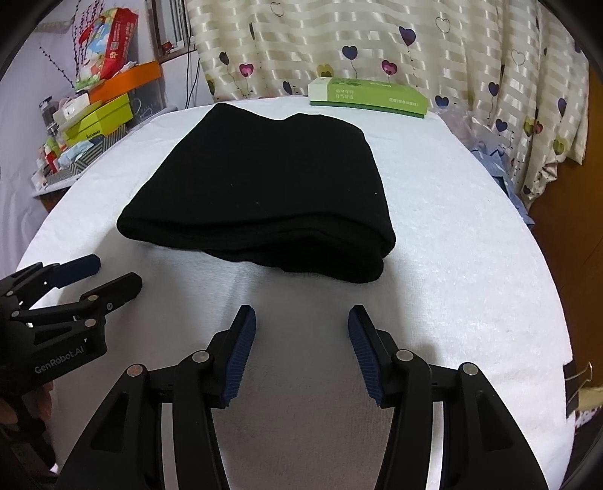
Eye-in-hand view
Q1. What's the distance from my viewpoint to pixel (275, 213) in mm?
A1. 117

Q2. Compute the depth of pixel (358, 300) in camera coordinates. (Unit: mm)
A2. 127

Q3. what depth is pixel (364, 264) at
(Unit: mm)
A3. 117

